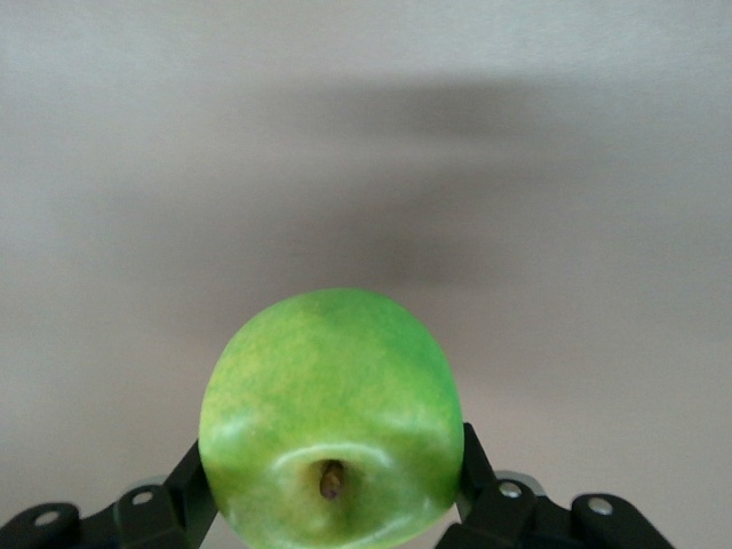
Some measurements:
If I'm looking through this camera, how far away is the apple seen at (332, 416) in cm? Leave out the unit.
10.5
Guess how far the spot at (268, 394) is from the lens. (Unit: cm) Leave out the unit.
10.9
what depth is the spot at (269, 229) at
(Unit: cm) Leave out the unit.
35.4
